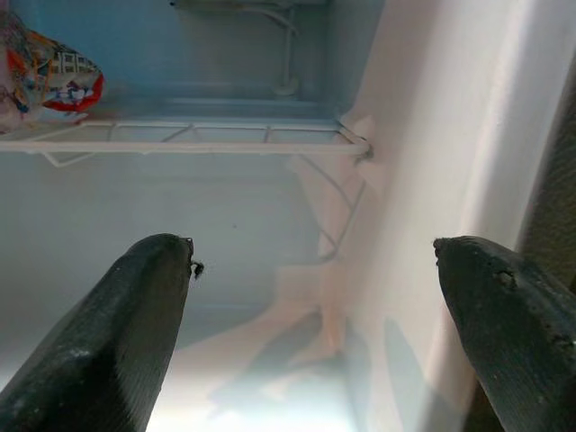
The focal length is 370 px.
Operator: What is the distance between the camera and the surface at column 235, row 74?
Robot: 412 mm
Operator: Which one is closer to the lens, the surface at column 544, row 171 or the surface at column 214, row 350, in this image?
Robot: the surface at column 544, row 171
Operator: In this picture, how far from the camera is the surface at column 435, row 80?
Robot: 136 mm
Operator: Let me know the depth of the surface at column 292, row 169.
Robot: 306 mm
